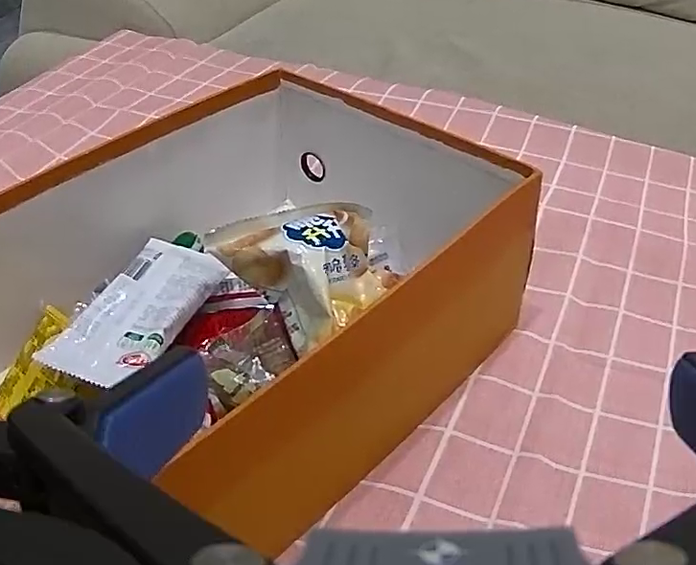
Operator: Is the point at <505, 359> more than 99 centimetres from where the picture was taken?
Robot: No
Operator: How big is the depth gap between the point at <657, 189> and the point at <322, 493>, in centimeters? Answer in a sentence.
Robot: The gap is 23.0 centimetres.
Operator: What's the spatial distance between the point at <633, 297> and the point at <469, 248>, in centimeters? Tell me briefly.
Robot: 18.5 centimetres
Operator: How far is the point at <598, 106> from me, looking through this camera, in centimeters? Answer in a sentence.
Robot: I'd estimate 68.3 centimetres.
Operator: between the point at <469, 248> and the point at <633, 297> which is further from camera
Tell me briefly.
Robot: The point at <633, 297>, by depth.
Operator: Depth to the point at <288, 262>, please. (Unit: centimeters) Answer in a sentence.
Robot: It's about 36.2 centimetres away.
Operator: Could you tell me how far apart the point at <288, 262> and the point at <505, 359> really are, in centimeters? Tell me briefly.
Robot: Approximately 14.9 centimetres.
